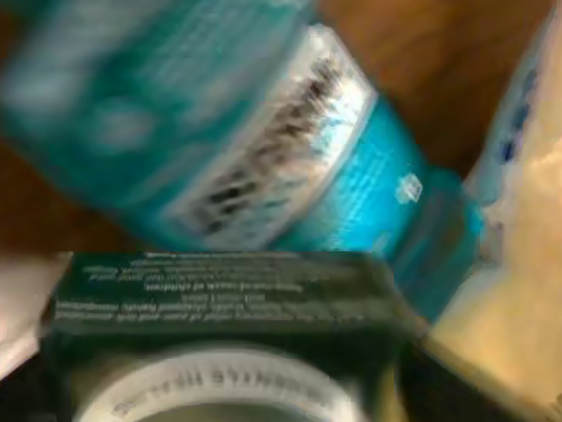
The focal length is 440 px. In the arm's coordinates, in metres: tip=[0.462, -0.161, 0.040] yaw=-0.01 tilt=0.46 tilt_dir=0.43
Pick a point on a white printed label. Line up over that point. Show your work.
White printed label: pixel (278, 136)
Going straight down, the gripper lands at: (217, 371)
Offset right in the picture ≈ 0.016 m
Offset up in the picture ≈ 0.050 m
Picture right, in the arm's axes = (cos(yaw), sin(yaw)) = (cos(-0.01), sin(-0.01)) = (1.000, -0.010)
Picture up, in the arm's axes = (-sin(yaw), cos(yaw)) = (0.010, 1.000)
Move = offset right × picture right + offset up × picture up = 0.016 × (1.000, -0.010) + 0.050 × (0.010, 1.000) = (0.017, 0.050) m
New position = tip + move = (0.462, -0.161) + (0.017, 0.050) = (0.479, -0.111) m
Distance to move = √(0.017² + 0.050²) = 0.053 m
Lined up before the move (within 0.02 m)? 0.053 ≥ 0.02, so no
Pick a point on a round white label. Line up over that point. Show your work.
Round white label: pixel (222, 374)
Going straight down, the gripper lands at: (217, 371)
Offset right in the picture ≈ -0.005 m
Offset up in the picture ≈ 0.009 m
Picture right, in the arm's axes = (cos(yaw), sin(yaw)) = (cos(-0.01), sin(-0.01)) = (1.000, -0.010)
Picture up, in the arm's axes = (-sin(yaw), cos(yaw)) = (0.010, 1.000)
Move = offset right × picture right + offset up × picture up = -0.005 × (1.000, -0.010) + 0.009 × (0.010, 1.000) = (-0.005, 0.009) m
New position = tip + move = (0.462, -0.161) + (-0.005, 0.009) = (0.457, -0.152) m
Distance to move = √((-0.005)² + 0.009²) = 0.010 m
Lined up before the move (within 0.02 m)? 0.010 < 0.02, so yes
